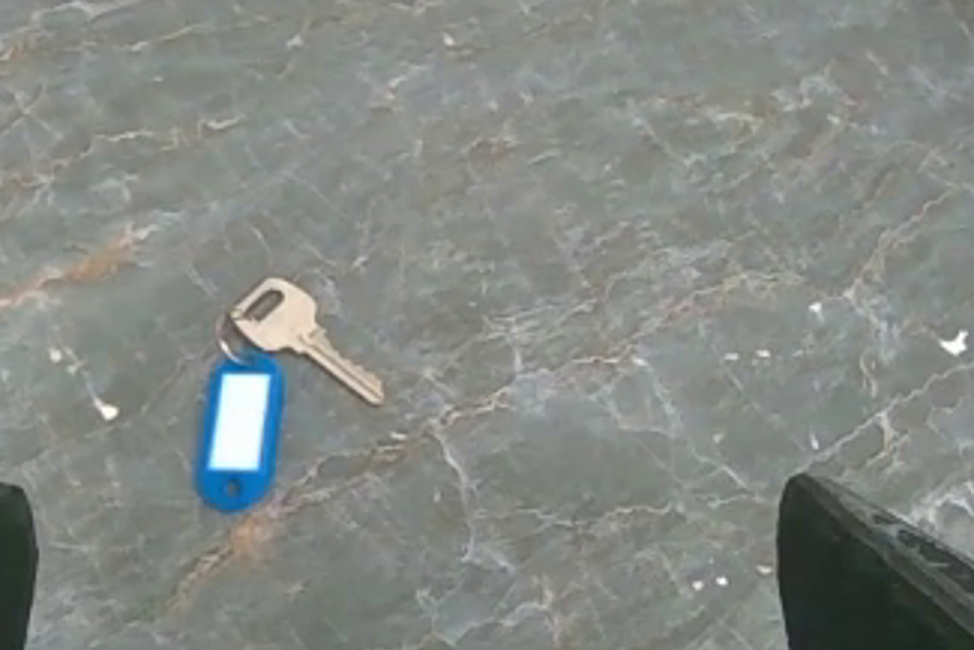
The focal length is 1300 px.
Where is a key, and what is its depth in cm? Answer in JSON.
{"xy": [277, 313], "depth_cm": 39.7}
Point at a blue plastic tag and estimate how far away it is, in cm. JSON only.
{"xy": [241, 414], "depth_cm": 37.5}
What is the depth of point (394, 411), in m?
0.39
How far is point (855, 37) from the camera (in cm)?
47.4
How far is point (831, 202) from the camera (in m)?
0.44
